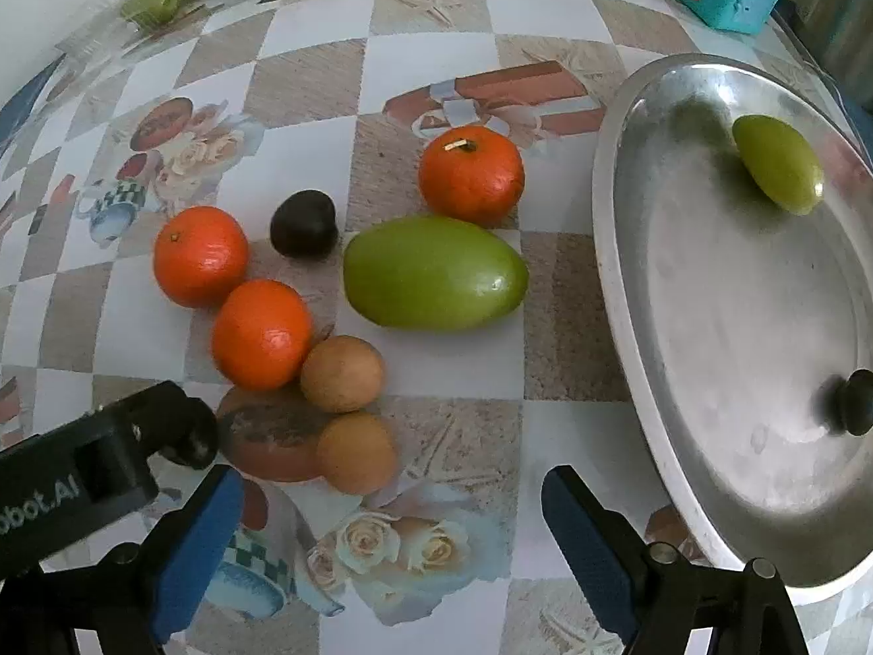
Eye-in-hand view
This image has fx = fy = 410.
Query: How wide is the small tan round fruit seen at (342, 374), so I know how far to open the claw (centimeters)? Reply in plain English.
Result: Side to side, the width of the small tan round fruit seen at (342, 374) is about 2.6 centimeters.
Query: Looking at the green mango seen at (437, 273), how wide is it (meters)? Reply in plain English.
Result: The true width of the green mango seen at (437, 273) is 0.034 meters.
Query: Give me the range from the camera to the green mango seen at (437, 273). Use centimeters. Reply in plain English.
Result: From the lens, the green mango seen at (437, 273) is about 11.2 centimeters away.
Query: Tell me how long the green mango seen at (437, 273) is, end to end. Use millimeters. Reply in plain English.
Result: Measured along its longest side, the green mango seen at (437, 273) is about 56 millimeters.
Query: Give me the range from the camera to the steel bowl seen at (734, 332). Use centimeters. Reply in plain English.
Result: The estimated depth of the steel bowl seen at (734, 332) from the camera is 11.6 centimeters.
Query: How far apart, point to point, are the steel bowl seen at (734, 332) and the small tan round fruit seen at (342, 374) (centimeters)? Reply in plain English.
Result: Going straight from the steel bowl seen at (734, 332) to the small tan round fruit seen at (342, 374) covers 15.1 centimeters.
